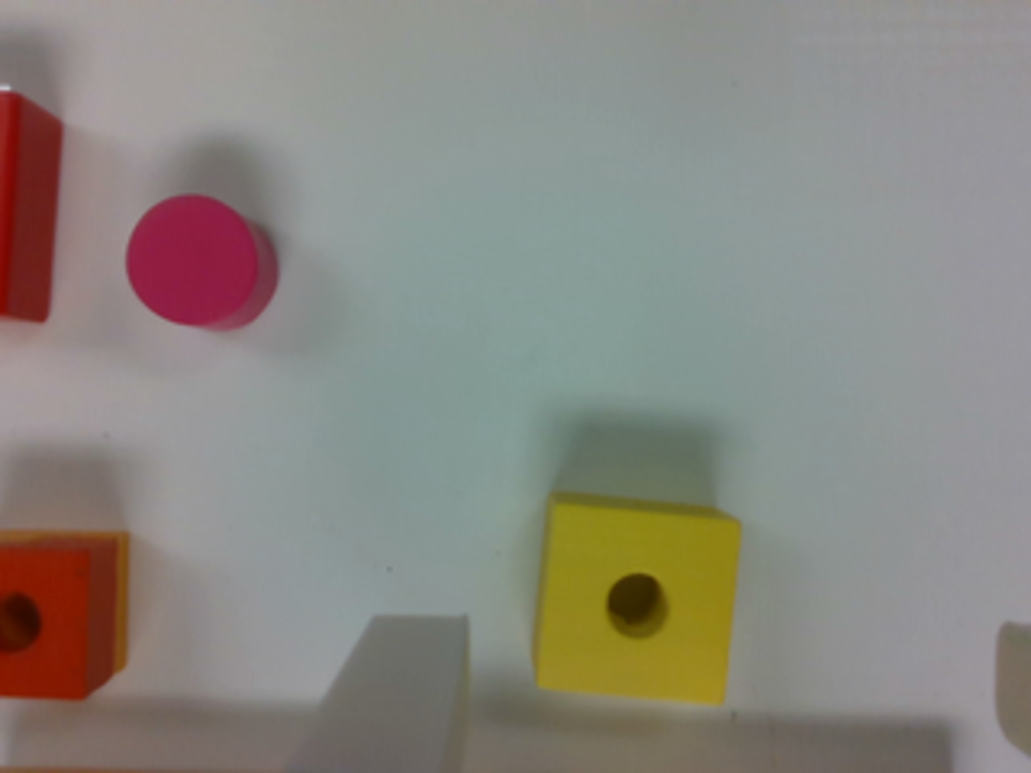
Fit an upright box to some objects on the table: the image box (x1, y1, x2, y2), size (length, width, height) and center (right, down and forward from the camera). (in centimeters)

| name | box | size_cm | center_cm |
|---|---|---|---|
| pink cylinder | [126, 196, 277, 329] | [3.4, 3.2, 2.4] | [-8.1, -3.1, 26.4] |
| yellow cube block | [535, 493, 741, 705] | [4.7, 4.7, 3.2] | [3.0, 5.3, 25.8] |

